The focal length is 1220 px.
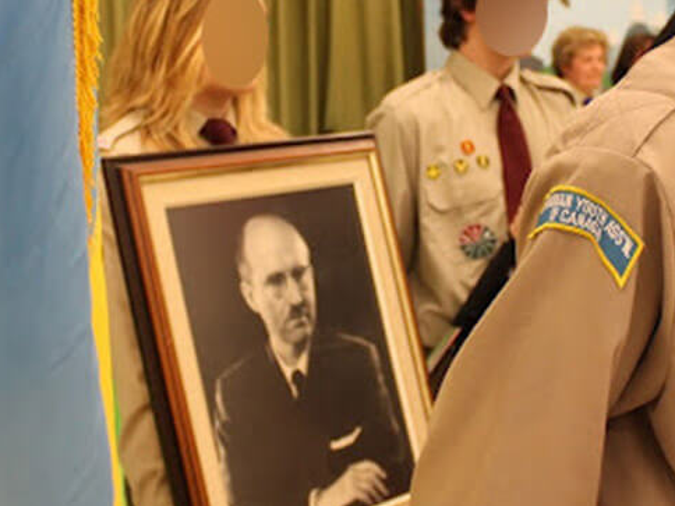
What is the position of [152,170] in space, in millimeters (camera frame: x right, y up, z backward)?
(-255, 114, -1694)

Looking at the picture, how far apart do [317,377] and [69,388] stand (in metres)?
0.94

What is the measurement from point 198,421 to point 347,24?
3.96 meters

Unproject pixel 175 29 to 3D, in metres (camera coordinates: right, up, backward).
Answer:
(-0.29, 0.39, -2.14)

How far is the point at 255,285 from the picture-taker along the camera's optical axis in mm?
1782

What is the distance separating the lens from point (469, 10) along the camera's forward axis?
311 centimetres

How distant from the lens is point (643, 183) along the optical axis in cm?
95

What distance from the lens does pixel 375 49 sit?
5.59m

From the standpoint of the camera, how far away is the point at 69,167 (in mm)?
945

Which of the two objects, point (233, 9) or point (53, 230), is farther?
point (233, 9)

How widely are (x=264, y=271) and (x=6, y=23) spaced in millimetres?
894

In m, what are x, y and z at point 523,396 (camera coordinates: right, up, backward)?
(0.14, -0.11, -0.96)

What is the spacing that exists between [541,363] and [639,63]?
0.30 meters

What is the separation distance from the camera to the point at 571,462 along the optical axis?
0.95m

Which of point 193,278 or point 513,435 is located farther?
point 193,278

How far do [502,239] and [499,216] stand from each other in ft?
0.19

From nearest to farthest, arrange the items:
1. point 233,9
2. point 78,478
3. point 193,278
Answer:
point 78,478
point 193,278
point 233,9

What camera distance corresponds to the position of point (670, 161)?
96 centimetres

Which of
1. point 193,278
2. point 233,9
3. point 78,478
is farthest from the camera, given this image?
point 233,9

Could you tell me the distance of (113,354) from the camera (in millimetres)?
1865

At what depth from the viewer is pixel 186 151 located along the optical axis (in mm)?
1735

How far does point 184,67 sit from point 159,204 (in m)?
0.51

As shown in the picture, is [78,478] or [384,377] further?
[384,377]
